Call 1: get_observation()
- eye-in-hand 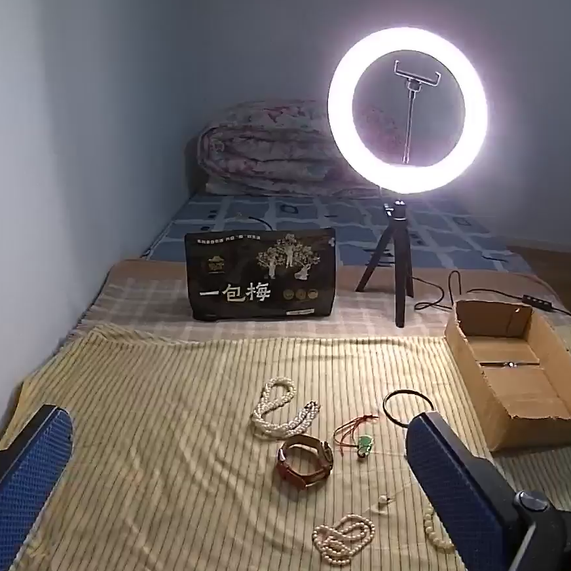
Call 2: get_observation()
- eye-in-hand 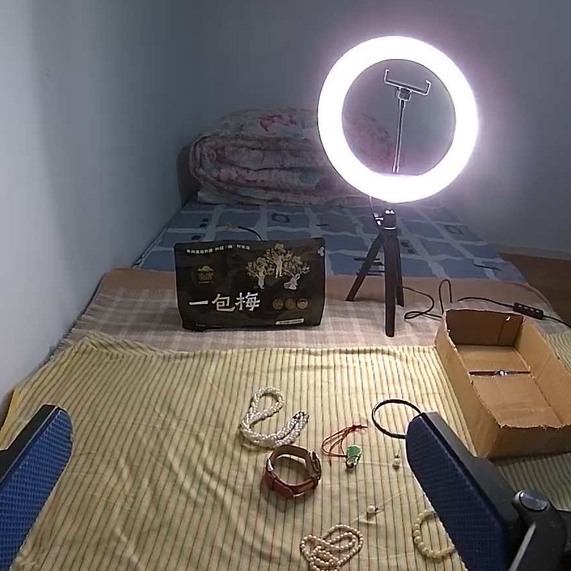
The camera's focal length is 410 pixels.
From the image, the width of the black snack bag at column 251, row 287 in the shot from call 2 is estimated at fourteen centimetres.
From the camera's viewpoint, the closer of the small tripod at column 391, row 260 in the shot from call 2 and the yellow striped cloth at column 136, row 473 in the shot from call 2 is the yellow striped cloth.
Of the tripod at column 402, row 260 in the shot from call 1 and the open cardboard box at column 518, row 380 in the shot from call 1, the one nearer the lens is the open cardboard box.
